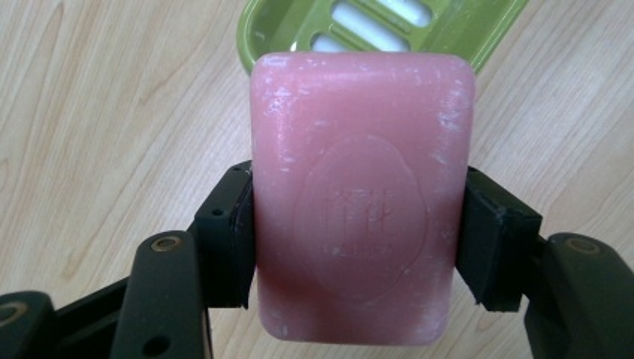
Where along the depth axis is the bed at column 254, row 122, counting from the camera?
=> There isn't a bed in this view.
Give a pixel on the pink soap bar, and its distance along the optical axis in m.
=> column 362, row 217, 0.074 meters
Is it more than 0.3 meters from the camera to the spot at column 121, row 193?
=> no
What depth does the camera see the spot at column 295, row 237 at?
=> That's 0.076 meters.
